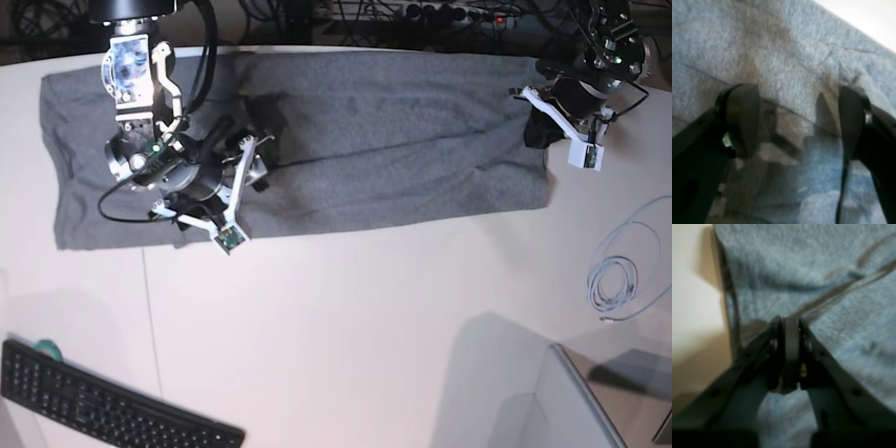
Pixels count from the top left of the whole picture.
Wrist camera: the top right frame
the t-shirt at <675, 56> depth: 15 cm
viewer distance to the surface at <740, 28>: 14 cm
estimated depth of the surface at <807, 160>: 15 cm
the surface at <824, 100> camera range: 14 cm
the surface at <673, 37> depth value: 15 cm
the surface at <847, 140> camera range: 10 cm
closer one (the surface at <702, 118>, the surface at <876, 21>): the surface at <702, 118>
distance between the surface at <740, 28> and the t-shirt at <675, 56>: 6 cm
